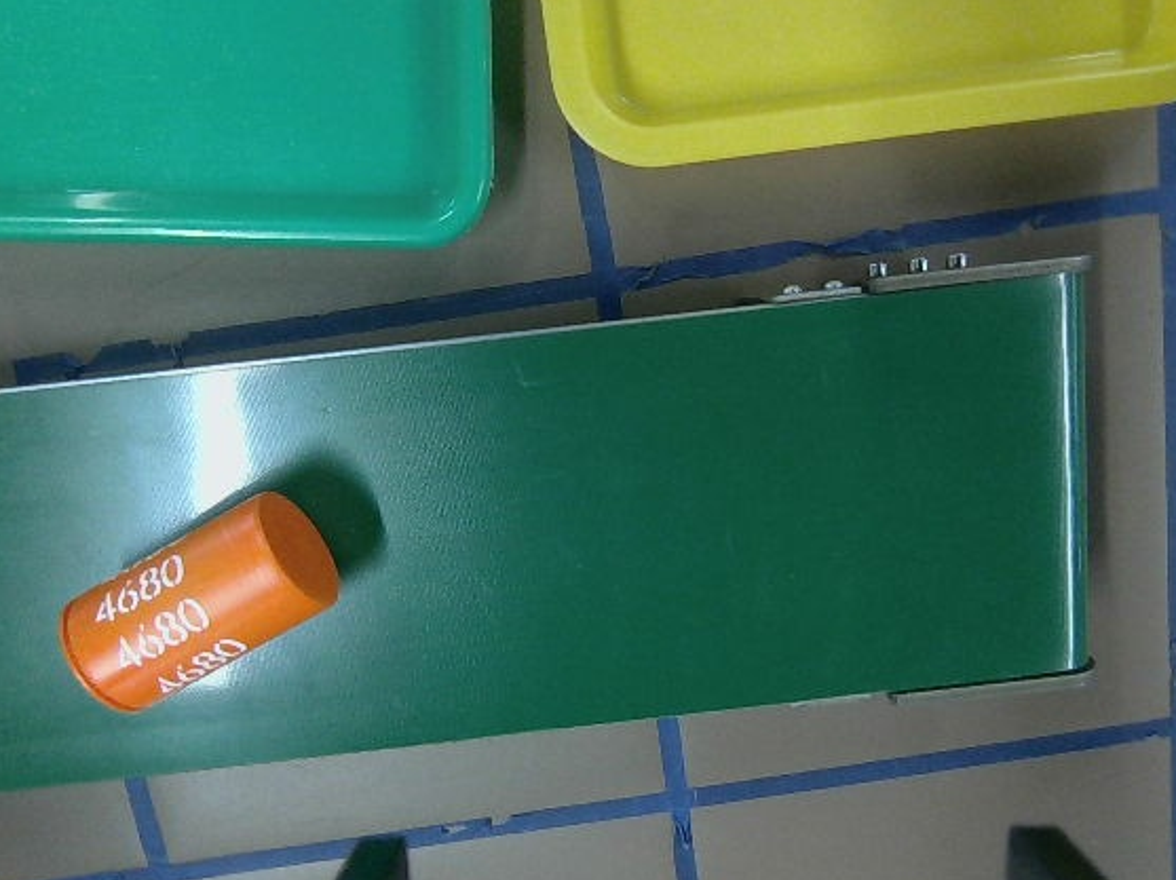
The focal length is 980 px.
Guess the length of the plain orange cylinder near (248, 575).
Answer: It comes to about 9.7 cm.
From this photo, how wide is the plain orange cylinder near (248, 575)?
Answer: Just about 4.6 cm.
How far into the scene is the plain orange cylinder near (248, 575), counting from the camera?
Answer: It's 33.3 cm away.
